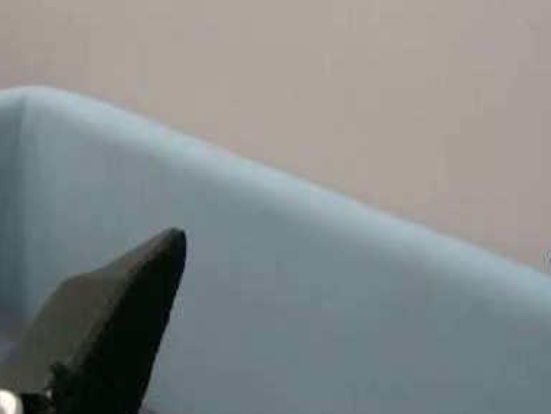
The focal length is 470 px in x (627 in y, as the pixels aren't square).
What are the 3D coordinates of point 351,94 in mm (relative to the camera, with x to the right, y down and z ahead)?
(133, -145, 813)

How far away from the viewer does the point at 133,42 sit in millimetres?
1052

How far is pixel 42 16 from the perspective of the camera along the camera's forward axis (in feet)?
3.888

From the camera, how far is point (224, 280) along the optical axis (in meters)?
0.803

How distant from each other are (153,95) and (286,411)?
22.66 inches

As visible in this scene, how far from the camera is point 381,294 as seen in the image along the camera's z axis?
0.674 m

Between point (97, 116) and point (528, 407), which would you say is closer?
point (528, 407)

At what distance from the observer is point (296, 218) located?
29.05 inches

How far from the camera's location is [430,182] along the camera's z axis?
749 mm

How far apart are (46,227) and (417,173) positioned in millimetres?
756

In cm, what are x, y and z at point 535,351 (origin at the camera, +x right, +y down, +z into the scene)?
(34.1, 14.1, 56.9)

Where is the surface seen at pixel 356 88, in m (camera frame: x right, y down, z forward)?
(0.142, -0.151, 0.807)

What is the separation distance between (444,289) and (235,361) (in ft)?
1.175

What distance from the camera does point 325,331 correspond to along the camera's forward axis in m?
0.714

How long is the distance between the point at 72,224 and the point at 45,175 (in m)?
0.107

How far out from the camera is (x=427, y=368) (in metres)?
0.638

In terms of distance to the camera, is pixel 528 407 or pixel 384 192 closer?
pixel 528 407

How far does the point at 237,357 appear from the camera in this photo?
787 mm

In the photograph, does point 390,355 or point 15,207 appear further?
point 15,207

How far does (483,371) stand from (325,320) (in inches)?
9.38

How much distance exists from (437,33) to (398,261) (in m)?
0.289
